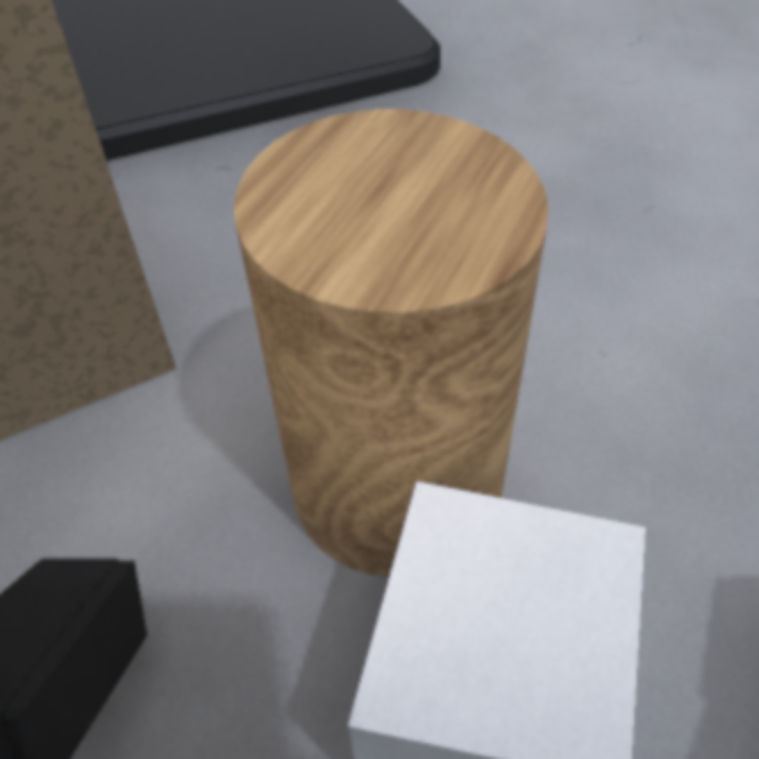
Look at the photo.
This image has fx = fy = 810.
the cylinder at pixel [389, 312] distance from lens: 76 millimeters.
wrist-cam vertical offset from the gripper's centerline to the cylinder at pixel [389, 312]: Up: 38 millimeters.
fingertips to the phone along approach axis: 124 millimeters.
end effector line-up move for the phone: Left: 66 millimeters and up: 65 millimeters.
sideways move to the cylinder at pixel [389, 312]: Left: 12 millimeters.
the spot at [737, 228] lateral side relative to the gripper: Right.
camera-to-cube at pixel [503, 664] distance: 85 millimeters.
